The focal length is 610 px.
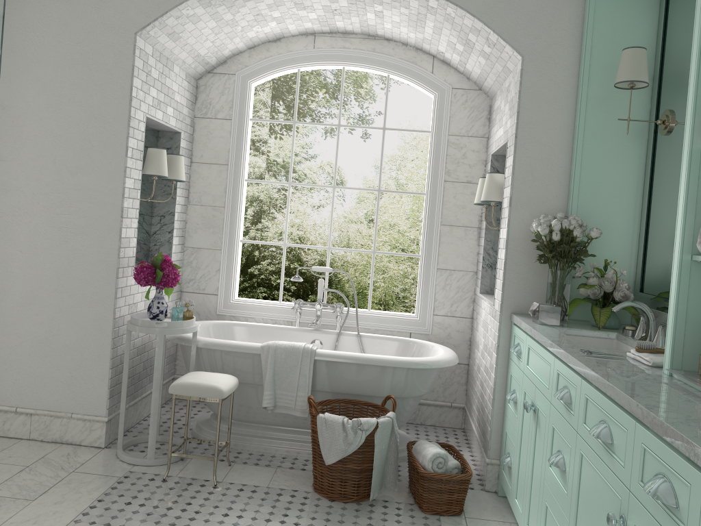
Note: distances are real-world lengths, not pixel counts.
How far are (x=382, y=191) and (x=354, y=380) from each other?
1.71 metres

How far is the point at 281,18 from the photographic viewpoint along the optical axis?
184 inches

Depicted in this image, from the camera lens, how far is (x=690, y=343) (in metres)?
2.24

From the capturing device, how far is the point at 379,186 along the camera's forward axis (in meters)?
5.11

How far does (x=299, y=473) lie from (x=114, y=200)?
2147 mm

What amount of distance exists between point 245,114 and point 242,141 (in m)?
0.23

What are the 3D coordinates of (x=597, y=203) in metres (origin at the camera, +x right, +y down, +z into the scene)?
(1.52, -0.21, 3.71)

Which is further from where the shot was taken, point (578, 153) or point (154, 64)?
point (154, 64)

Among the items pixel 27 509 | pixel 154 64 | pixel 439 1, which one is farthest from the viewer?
pixel 154 64

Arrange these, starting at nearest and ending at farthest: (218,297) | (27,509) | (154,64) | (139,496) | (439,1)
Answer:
(27,509) < (139,496) < (439,1) < (154,64) < (218,297)

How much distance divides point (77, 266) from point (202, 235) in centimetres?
130

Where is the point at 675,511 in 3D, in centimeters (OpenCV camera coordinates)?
(83, 70, 155)

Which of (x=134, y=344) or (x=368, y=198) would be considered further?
(x=368, y=198)

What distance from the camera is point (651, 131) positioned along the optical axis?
3.63 metres

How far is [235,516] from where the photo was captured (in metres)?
3.25

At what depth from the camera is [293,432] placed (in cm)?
426

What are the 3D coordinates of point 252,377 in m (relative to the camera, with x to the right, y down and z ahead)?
(-0.66, 0.95, 4.13)

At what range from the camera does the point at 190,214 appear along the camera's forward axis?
520cm

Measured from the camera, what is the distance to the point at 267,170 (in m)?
10.3

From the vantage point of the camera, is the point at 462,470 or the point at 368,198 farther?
the point at 368,198

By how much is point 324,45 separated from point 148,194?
6.22 feet

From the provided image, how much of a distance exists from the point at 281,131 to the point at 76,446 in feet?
23.1

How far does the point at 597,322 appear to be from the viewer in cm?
330
